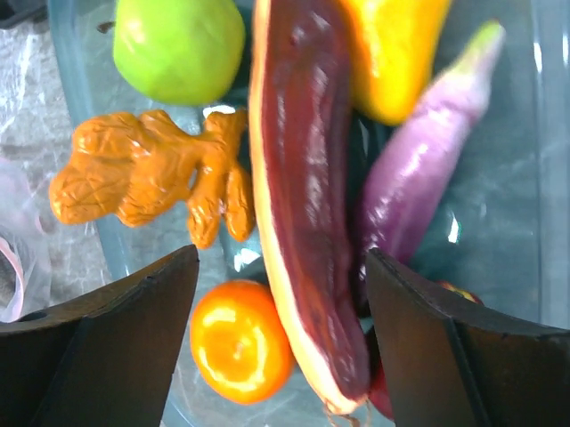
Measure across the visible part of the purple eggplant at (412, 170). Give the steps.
Real size ≈ 16.8 cm
Opposite edges: (353, 289), (487, 22)
Size in pixels = √((487 − 353)² + (289 − 22)²) = 299 px
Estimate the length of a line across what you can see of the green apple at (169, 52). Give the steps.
Real size ≈ 7.6 cm
Opposite edges: (113, 52), (242, 52)
Size in pixels = 242 − 113 = 129 px
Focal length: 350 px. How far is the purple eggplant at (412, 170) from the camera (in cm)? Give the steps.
Depth = focal length × real size ÷ size in pixels = 350 × 16.8 ÷ 299 = 19.7 cm
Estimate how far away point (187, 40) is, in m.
0.182
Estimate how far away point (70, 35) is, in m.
0.301
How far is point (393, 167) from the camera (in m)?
0.189
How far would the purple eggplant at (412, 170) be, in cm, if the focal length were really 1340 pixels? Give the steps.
Depth = focal length × real size ÷ size in pixels = 1340 × 16.8 ÷ 299 = 75.3 cm
